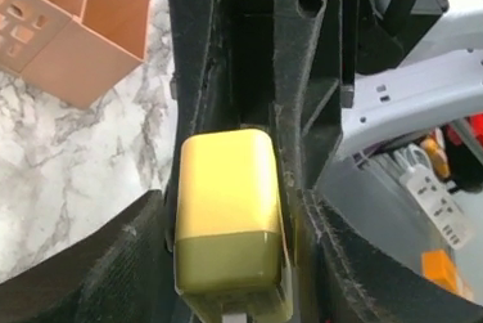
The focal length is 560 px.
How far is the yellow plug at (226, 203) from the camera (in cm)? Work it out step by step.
True size ≈ 4.6 cm
Opposite edges: (220, 132), (236, 313)
Size in the image = √((236 − 220)² + (313 − 132)²) = 182 px
Distance from the camera = focal length × true size / size in the image = 560 × 4.6 / 182 = 14.2 cm
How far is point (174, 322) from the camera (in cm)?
47.7
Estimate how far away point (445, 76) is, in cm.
48.1
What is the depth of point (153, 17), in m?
0.655
